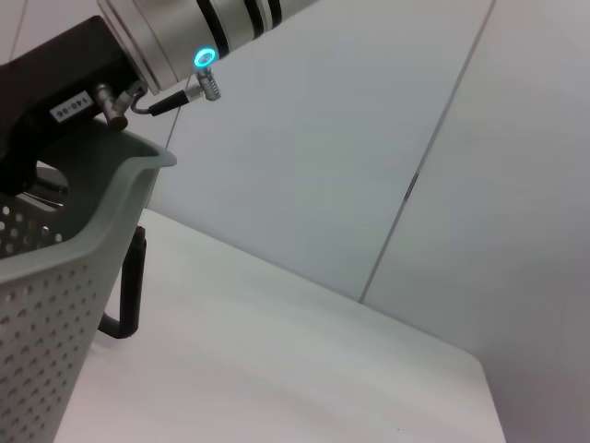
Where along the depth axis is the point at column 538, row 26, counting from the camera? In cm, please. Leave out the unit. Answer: 78.8
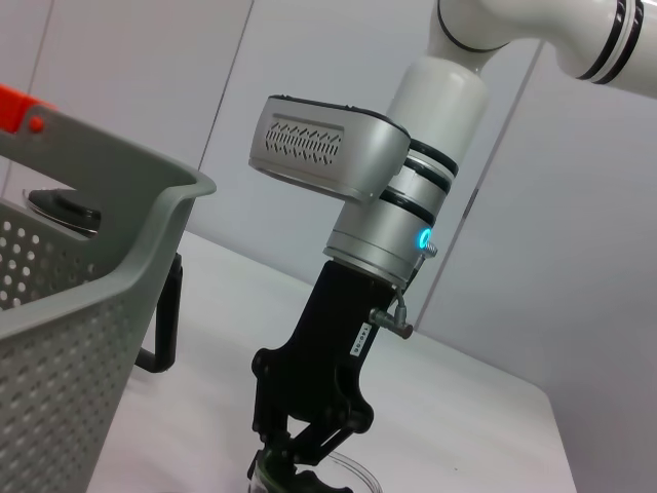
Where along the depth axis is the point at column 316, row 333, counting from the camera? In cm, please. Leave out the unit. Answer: 37.2
